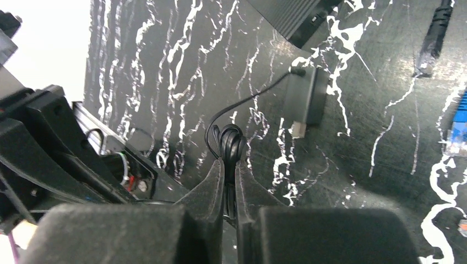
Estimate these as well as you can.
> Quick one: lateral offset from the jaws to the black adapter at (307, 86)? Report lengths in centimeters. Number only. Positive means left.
-8.1
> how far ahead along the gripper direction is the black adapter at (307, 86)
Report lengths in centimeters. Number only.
10.3
